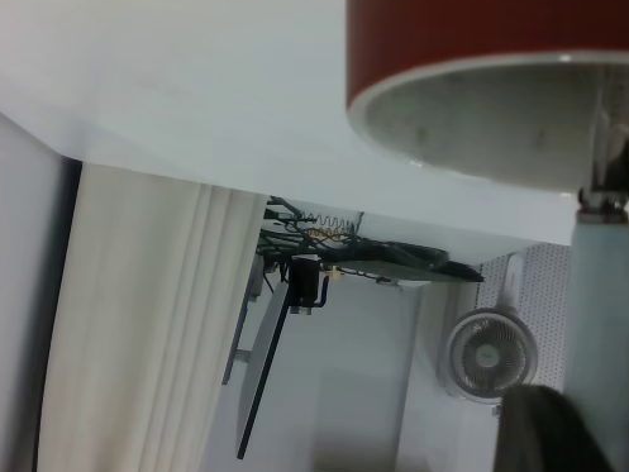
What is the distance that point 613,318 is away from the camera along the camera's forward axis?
0.383ft

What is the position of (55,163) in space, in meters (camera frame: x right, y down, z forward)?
(-0.260, -0.072, 0.766)

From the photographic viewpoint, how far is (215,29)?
34.6 centimetres

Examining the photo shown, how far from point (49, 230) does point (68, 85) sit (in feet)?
1.134

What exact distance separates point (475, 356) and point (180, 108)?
8.529ft

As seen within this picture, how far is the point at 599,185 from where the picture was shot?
0.409ft

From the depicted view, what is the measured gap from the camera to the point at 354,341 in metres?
3.529

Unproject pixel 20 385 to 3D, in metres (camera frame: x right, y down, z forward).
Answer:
(-0.310, 0.158, 0.808)

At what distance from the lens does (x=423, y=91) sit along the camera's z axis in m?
0.146

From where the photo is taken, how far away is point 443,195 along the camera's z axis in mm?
623

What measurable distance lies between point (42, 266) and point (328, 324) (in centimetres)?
276.0

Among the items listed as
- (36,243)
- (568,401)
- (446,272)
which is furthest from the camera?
(446,272)

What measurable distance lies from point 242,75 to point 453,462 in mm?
3494

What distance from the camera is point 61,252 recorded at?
845 millimetres

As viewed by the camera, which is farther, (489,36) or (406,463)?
(406,463)

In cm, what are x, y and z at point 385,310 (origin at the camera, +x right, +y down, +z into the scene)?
(32.4, 34.2, 353.7)

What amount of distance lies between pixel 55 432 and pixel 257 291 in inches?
75.31

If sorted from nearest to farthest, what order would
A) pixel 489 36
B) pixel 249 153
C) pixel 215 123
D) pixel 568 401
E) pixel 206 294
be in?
pixel 489 36
pixel 568 401
pixel 215 123
pixel 249 153
pixel 206 294

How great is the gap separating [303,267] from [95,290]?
1995 mm

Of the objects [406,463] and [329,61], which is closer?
[329,61]

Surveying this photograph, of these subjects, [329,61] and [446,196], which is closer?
[329,61]

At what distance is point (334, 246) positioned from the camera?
79.35 inches

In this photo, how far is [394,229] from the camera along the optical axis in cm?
155.5
